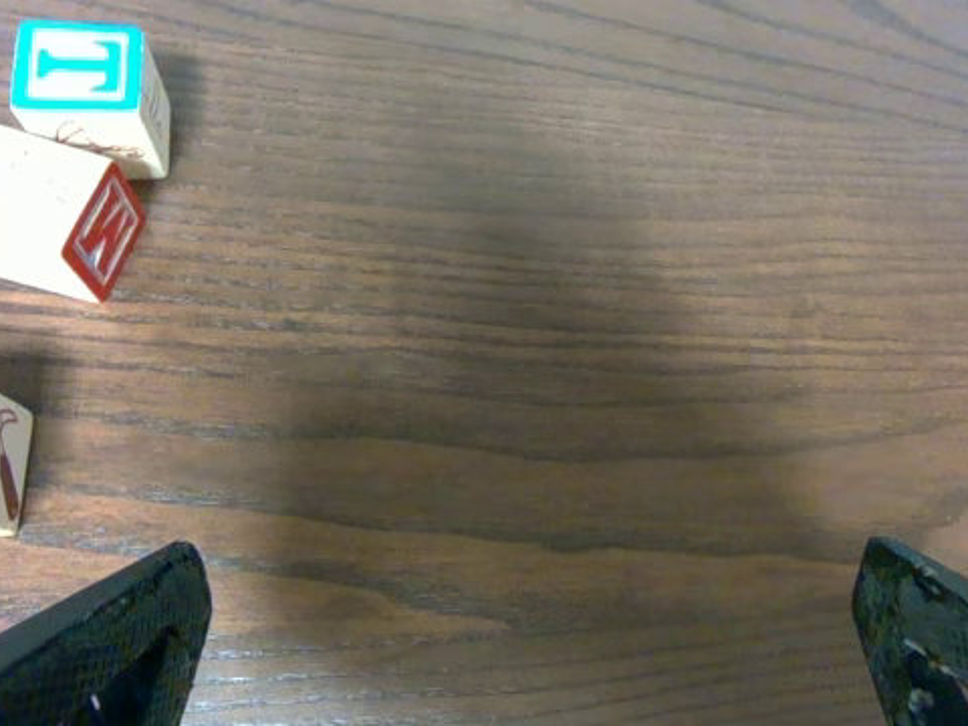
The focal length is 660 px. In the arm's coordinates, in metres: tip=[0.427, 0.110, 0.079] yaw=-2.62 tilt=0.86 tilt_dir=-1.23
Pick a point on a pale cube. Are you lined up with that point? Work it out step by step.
Pale cube: at (37, 210)
Going straight down, the gripper lands at: (449, 622)
Error right in the picture ~ -0.108 m
Error up in the picture ~ 0.089 m
Picture right, in the arm's axes = (cos(yaw), sin(yaw)) = (cos(-2.62), sin(-2.62)) = (-0.867, -0.498)
Picture up, in the arm's axes = (-sin(yaw), cos(yaw)) = (0.498, -0.867)
Move = error right * picture right + error up * picture up = -0.108 * (-0.867, -0.498) + 0.089 * (0.498, -0.867) = (0.138, -0.023) m
New position = tip + move = (0.427, 0.110) + (0.138, -0.023) = (0.565, 0.087) m
Length of the move = sqrt(0.138**2 + (-0.023)**2) = 0.140 m
Lined up (within 0.02 m)? 0.140 >= 0.02, so no
